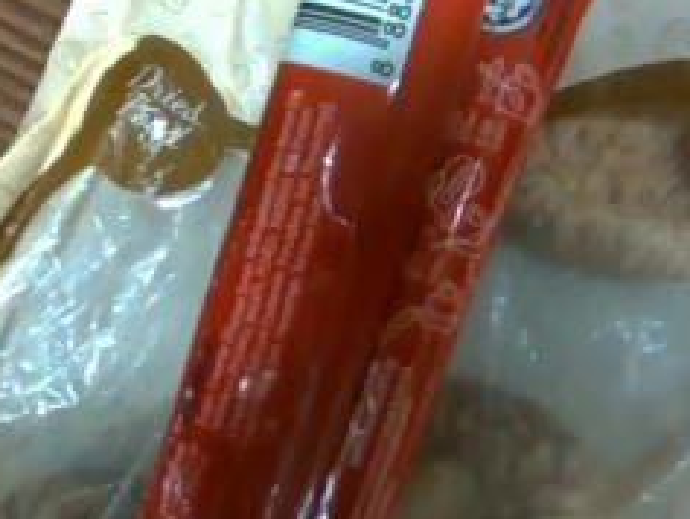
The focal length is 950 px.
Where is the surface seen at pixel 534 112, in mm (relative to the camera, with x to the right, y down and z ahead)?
(20, -16, 106)

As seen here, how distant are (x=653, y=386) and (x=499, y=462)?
0.02 meters

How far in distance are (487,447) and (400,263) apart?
2.9 centimetres

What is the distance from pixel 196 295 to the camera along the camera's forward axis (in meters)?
0.13

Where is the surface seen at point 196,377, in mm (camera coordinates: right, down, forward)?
(-18, 14, 109)

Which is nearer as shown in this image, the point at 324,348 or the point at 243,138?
the point at 324,348

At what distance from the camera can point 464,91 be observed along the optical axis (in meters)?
0.10

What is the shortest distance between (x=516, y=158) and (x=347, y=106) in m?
0.02

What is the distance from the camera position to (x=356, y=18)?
0.351 ft

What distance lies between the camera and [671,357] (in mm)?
114

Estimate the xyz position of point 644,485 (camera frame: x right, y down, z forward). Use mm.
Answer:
(35, 27, 114)

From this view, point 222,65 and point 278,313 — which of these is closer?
point 278,313

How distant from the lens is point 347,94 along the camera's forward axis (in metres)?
0.11

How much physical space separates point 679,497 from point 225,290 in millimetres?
58

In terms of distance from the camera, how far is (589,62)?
0.369 ft

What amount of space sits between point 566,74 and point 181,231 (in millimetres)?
54

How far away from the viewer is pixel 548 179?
11.6cm

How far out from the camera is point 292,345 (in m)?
0.10

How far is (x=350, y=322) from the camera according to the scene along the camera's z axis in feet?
0.34

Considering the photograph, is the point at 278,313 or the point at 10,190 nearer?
the point at 278,313

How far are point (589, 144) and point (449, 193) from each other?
0.066 feet
